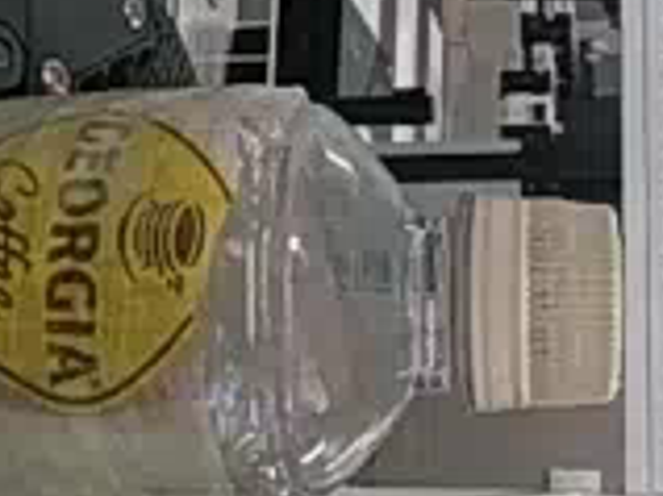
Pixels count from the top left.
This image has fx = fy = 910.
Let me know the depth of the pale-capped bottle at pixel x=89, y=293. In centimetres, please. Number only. 11
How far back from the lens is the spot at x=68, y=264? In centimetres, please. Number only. 11
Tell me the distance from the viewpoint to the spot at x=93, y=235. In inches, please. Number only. 4
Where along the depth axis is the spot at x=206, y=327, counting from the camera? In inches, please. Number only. 4
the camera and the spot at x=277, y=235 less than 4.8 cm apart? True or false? false
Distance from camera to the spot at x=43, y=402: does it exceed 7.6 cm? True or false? true
